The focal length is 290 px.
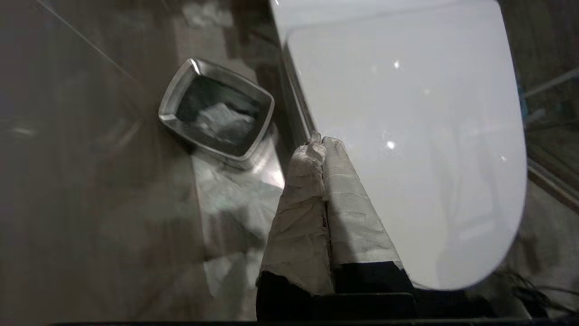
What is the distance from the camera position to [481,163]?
52.3 centimetres

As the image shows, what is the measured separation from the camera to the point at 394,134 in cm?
50.4

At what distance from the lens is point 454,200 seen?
510mm

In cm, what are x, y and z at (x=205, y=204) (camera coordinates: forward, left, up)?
(87.4, 25.3, -11.2)

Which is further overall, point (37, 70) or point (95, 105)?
point (95, 105)

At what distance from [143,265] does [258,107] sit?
381 mm

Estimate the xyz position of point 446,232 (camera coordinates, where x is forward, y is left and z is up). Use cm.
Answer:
(50.2, -26.9, -11.3)

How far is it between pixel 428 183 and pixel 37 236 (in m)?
0.531

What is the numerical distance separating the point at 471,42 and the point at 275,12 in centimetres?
37.6

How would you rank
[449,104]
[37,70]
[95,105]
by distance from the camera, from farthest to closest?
1. [449,104]
2. [95,105]
3. [37,70]

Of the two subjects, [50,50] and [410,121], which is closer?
[50,50]

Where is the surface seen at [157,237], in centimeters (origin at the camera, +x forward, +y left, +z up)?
(54.8, 25.0, -13.3)

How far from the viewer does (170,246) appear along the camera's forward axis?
609 millimetres

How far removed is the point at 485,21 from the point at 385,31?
198 millimetres

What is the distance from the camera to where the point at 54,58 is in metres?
0.337

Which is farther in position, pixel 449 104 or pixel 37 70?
pixel 449 104

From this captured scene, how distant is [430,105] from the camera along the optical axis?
1.712ft

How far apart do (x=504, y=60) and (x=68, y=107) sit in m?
0.709

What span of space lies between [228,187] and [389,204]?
527 mm

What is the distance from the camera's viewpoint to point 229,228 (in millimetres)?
890

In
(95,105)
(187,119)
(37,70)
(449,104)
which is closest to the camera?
(37,70)

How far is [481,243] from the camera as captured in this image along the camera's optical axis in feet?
1.632

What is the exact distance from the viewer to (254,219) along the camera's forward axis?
895 millimetres
